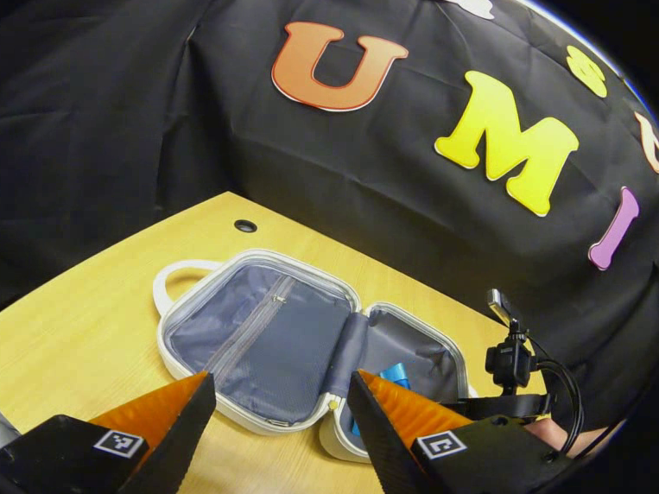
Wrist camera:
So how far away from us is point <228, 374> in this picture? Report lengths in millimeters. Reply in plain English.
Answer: Around 233 mm.
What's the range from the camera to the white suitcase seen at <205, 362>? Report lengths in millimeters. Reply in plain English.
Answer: It's about 229 mm away.
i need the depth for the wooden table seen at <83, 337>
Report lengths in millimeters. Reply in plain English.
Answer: It's about 206 mm away.
